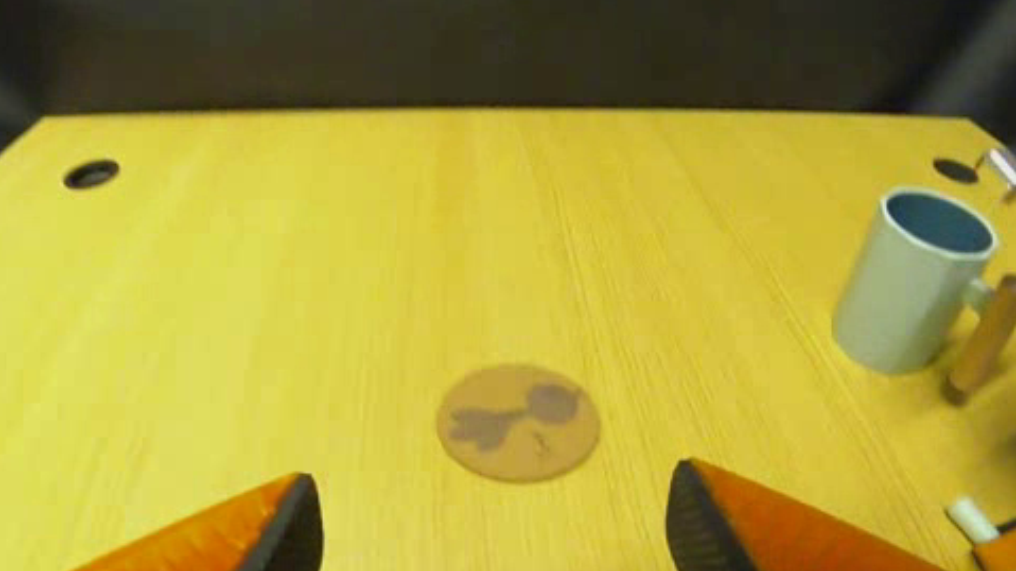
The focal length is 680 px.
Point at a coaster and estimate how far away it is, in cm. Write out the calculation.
Position in the image: (522, 423)
Edge pixels: (438, 423), (597, 423)
Apparent size = 597 - 438 = 159 px
Actual size ≈ 7.9 cm
Distance from the camera = focal length × actual size / apparent size = 680 × 7.9 / 159 = 33.8 cm
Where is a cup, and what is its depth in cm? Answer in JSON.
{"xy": [927, 249], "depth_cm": 30.1}
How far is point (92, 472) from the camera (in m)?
0.260
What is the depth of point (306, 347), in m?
0.361
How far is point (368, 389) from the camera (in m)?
0.335
